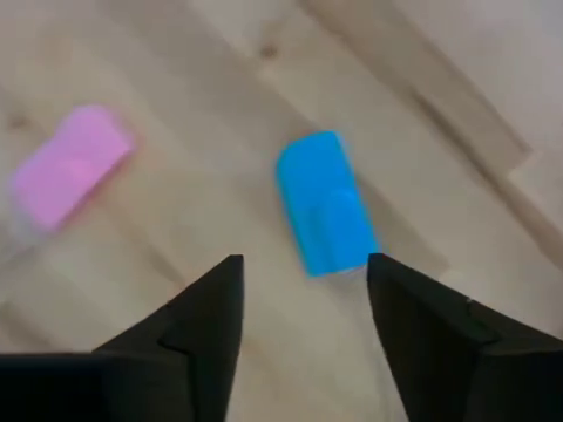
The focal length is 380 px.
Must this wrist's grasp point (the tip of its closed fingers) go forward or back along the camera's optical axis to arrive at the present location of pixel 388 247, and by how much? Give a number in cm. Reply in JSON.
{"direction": "forward", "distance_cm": 6.1}

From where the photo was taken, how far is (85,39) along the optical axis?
0.17 meters

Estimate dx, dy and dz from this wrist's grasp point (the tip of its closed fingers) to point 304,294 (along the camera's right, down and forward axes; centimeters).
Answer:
(0.2, 2.1, 6.7)

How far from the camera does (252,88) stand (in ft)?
0.54

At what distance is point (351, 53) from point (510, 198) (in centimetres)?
9.2

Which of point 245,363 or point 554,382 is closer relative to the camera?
point 554,382

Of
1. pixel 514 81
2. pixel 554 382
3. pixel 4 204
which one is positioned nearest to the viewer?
pixel 554 382

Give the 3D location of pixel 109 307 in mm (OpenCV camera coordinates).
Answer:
(-84, 47, 185)

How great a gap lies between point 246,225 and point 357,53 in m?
0.09

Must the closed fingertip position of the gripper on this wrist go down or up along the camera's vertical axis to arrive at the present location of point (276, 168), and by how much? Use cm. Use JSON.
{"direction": "up", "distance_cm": 3.6}

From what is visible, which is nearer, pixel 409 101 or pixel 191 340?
pixel 191 340

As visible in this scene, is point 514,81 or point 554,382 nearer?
point 554,382

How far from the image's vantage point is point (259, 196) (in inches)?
6.74

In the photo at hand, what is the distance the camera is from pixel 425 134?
6.39 inches

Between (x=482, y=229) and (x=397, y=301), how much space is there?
10.2 centimetres

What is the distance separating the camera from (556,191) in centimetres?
16.2

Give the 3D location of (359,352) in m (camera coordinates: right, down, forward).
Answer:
(0.036, 0.066, 0.179)

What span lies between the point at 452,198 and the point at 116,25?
164 mm

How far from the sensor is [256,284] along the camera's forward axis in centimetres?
17.8

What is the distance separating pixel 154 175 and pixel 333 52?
0.313 feet

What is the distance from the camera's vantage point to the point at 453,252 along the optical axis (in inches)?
6.66

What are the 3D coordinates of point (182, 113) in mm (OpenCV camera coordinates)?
(-44, -43, 168)

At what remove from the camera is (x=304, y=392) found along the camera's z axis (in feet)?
0.60

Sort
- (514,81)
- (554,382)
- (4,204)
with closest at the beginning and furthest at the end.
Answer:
(554,382) < (514,81) < (4,204)

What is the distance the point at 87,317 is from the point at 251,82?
13.8 cm

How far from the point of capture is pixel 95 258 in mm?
181

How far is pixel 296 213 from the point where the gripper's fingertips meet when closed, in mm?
60
